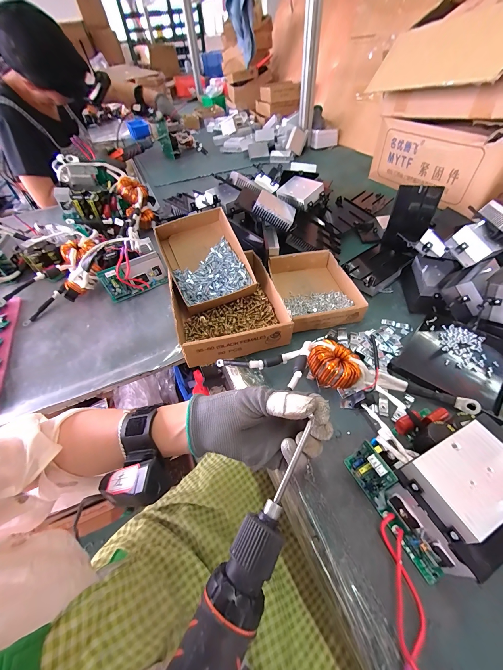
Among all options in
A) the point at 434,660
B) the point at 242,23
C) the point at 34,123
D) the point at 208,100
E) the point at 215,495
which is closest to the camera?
the point at 434,660

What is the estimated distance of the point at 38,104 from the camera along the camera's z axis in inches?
37.10

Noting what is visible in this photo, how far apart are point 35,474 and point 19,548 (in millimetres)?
55

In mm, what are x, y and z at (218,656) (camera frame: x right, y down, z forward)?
(-19, 186, 150)

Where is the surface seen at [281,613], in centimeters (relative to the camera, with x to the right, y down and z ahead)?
(3.6, 34.3, 32.0)

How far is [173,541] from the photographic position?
0.36 m

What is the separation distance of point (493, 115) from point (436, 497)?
0.71m

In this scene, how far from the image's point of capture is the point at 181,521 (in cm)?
38.0

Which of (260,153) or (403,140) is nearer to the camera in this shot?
(403,140)

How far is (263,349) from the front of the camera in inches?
16.61

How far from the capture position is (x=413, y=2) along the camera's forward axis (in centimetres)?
81.2

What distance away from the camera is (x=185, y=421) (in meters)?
0.26

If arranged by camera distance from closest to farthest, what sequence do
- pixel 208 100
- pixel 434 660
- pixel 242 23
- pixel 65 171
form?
pixel 434 660 < pixel 65 171 < pixel 242 23 < pixel 208 100

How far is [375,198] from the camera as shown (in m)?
0.72

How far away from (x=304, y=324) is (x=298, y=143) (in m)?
0.91

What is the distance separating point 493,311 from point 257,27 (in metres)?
1.71

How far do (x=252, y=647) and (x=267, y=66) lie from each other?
209.3cm

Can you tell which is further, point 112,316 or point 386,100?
point 386,100

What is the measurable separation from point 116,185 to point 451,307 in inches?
32.10

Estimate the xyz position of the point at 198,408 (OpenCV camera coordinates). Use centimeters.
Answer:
(-5.2, 7.3, 25.7)

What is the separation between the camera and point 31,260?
0.59 m

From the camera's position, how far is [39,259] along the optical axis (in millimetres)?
601

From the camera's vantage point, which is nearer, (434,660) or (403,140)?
(434,660)
